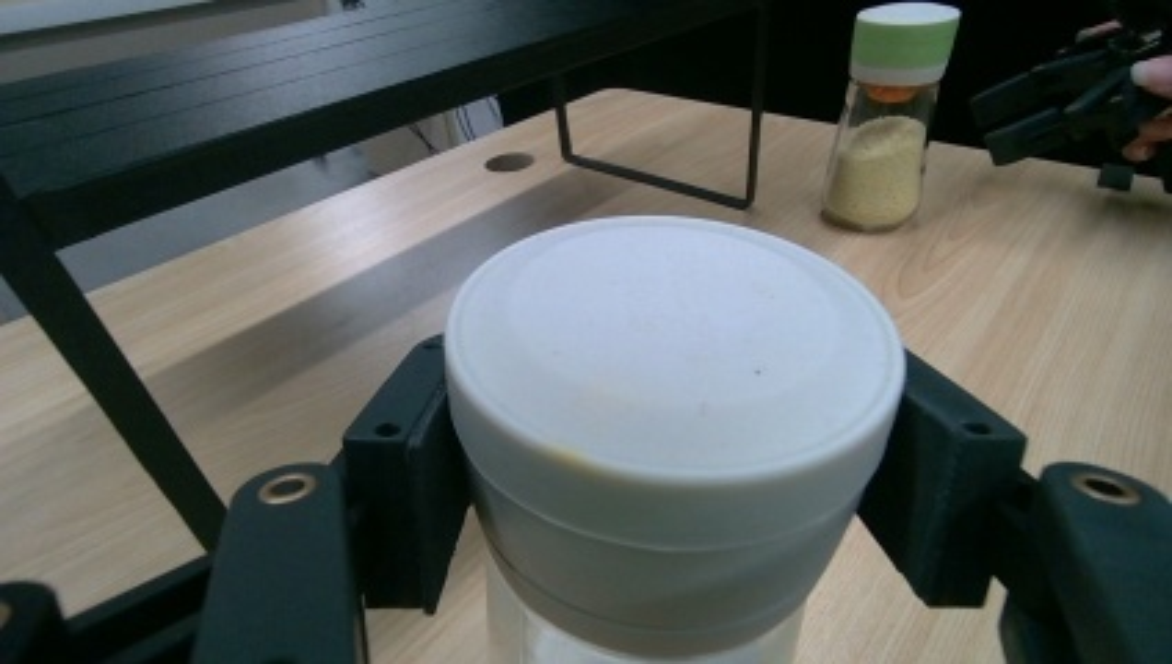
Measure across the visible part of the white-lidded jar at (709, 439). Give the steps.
Actual size ≈ 5.0 cm
Edge pixels: (460, 439), (888, 439)
Size in the image = 888 - 460 = 428 px
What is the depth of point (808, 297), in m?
0.082
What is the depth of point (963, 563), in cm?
7.4
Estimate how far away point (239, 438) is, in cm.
30.1
